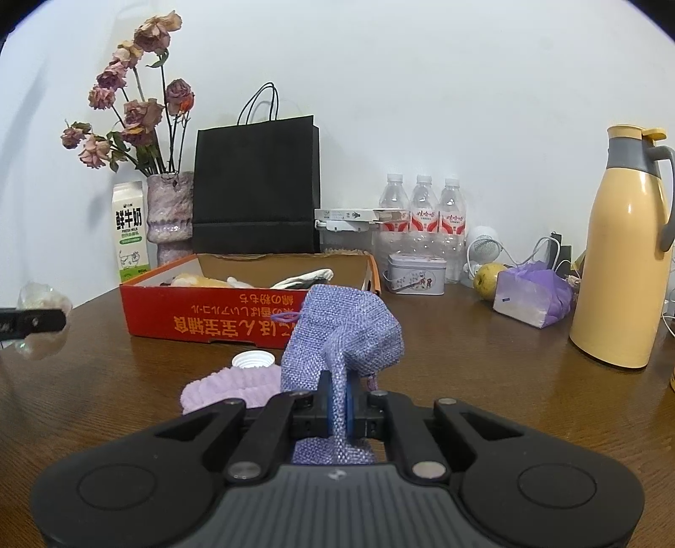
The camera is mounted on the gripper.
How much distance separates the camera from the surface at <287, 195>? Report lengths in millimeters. Close to 547 mm.
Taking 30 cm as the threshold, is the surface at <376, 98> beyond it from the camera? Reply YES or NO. YES
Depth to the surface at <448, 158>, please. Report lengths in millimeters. I'd say 607 mm.
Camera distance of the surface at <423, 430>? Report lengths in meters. Roughly 0.072 m.
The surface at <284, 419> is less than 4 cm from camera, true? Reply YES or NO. NO
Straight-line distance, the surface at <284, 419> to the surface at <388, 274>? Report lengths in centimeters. That's roughly 52.5 cm.
